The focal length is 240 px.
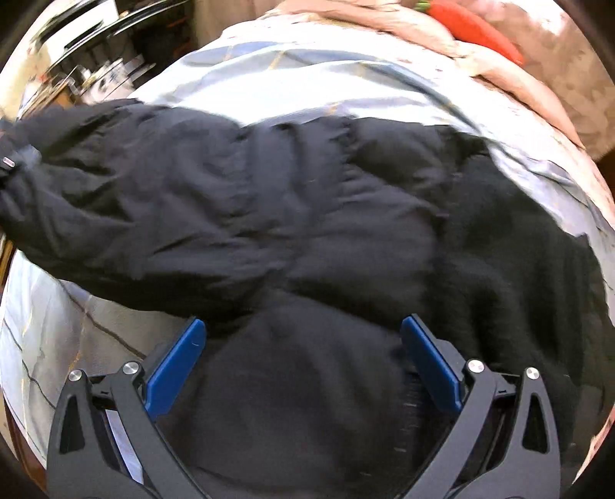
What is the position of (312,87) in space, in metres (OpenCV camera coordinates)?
(0.013, -0.233, 0.284)

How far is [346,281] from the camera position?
0.442 feet

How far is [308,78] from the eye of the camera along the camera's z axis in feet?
0.967

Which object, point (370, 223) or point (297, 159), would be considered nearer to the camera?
point (370, 223)

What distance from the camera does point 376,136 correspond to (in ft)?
0.603

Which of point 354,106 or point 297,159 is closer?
point 297,159

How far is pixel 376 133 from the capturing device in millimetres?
186

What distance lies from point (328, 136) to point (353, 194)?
0.212 ft

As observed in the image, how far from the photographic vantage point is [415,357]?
0.090 m

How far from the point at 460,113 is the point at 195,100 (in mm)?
432

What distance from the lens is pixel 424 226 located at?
15.4 cm

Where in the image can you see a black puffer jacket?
(308, 215)

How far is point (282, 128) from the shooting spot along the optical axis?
188 millimetres

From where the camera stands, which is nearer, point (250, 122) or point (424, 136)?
point (424, 136)

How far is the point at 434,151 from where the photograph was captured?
0.187 meters

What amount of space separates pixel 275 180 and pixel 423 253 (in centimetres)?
11.2

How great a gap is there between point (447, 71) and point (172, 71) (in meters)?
0.663

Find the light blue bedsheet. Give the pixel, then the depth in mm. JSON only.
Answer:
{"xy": [314, 80], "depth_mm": 292}

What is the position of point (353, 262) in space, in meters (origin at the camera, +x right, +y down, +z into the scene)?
(0.029, 0.008, 0.136)
